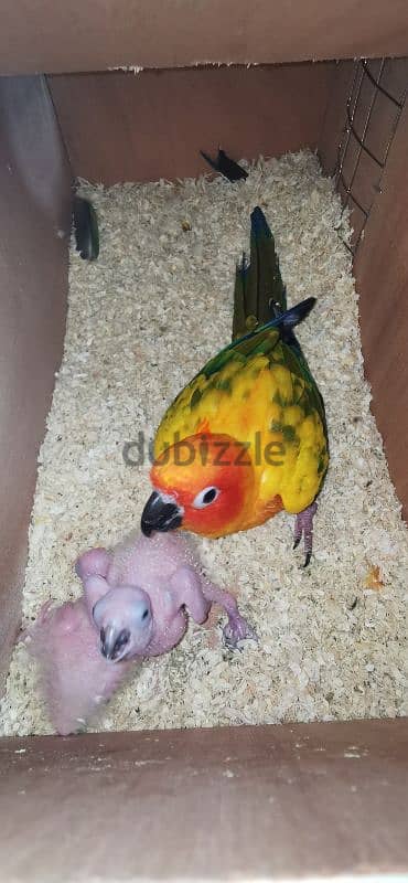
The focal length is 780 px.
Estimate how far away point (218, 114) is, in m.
0.637
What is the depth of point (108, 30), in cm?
32.9
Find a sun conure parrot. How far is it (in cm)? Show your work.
Location: (244, 419)
Endpoints: (217, 535), (260, 211)
Size in the image = √((260 - 217)² + (535 - 211)²) = 327 px
Actual size ≈ 19.0 cm
Distance = focal length × actual size / size in the image = 780 × 19.0 / 327 = 45.3 cm
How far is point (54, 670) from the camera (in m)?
0.446
